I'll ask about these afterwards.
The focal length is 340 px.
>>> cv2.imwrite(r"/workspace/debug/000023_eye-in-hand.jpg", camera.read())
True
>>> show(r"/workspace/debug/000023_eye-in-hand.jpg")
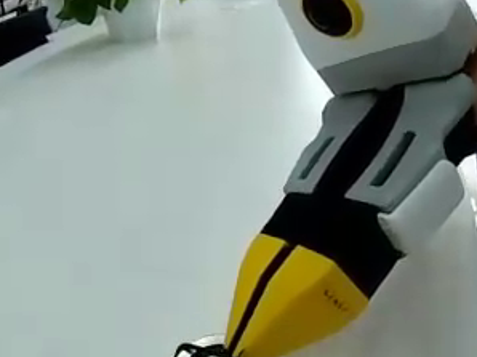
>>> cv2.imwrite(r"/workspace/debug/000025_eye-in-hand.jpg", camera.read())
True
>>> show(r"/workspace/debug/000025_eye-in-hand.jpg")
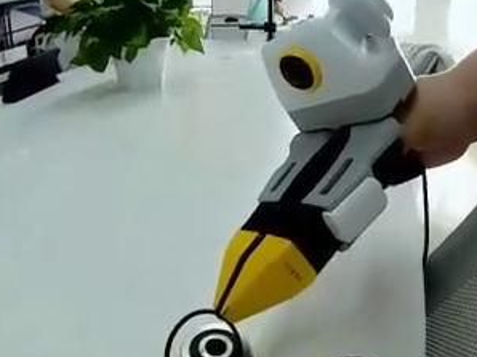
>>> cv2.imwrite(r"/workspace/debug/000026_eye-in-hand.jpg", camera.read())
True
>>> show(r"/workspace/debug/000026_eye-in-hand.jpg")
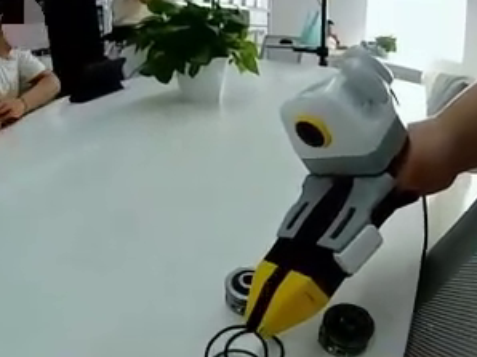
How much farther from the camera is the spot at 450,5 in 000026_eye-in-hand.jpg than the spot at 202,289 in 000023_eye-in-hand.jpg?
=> 353.2 centimeters.
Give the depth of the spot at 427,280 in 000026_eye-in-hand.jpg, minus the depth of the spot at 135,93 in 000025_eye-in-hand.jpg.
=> -47.5 centimeters.
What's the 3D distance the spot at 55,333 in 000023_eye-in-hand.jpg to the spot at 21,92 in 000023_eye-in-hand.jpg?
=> 50.7 centimeters.
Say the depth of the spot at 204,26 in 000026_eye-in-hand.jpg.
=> 80.9 centimeters.
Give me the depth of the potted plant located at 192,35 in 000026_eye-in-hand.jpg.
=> 81.6 centimeters.
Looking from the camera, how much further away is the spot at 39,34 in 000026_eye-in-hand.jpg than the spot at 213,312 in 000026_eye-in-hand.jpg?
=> 205.6 centimeters.
